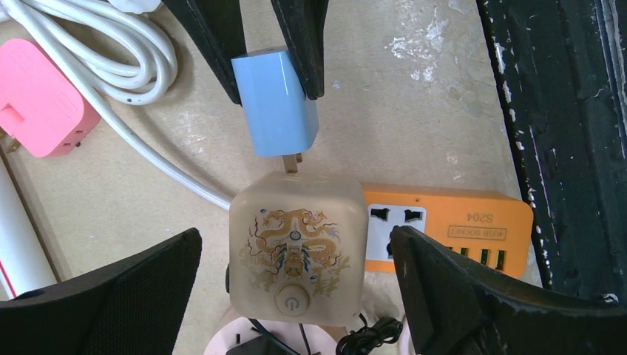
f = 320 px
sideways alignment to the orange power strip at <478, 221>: 10.0cm to the right
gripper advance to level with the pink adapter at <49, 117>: 8.3cm
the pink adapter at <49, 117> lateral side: left
